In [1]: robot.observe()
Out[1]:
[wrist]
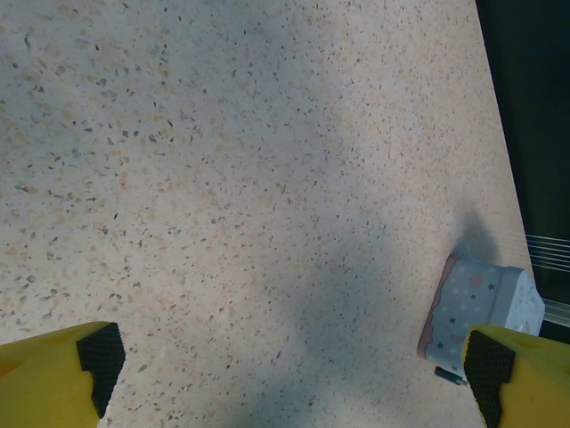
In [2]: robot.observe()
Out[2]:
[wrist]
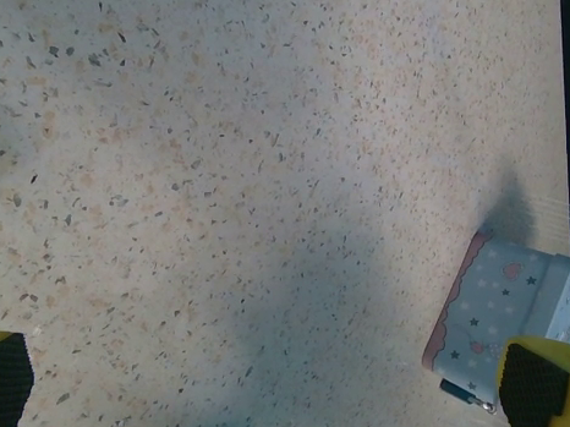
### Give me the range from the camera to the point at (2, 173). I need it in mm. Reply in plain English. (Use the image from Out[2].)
The distance between the camera and the point at (2, 173) comes out to 126 mm.

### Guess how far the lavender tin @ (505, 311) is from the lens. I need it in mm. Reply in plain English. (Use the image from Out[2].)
The camera sees the lavender tin @ (505, 311) at a depth of 384 mm.

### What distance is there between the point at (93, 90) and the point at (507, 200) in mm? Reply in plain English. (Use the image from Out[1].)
The actual distance between the point at (93, 90) and the point at (507, 200) is close to 577 mm.

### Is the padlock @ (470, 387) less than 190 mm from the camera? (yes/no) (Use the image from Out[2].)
no

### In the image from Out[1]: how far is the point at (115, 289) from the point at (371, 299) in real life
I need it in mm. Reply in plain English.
The 3D distance between the point at (371, 299) and the point at (115, 289) comes to 219 mm.

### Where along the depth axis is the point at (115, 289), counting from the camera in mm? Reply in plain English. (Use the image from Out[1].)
The point at (115, 289) sits 159 mm from the camera.

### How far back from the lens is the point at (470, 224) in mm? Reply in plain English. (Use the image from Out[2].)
The estimated depth of the point at (470, 224) from the camera is 406 mm.

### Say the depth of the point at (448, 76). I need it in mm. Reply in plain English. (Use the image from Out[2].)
The distance between the lens and the point at (448, 76) is 306 mm.

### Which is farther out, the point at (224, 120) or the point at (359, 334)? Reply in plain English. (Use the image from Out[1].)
From the camera's viewpoint, the farther of the point at (224, 120) and the point at (359, 334) is the point at (359, 334).

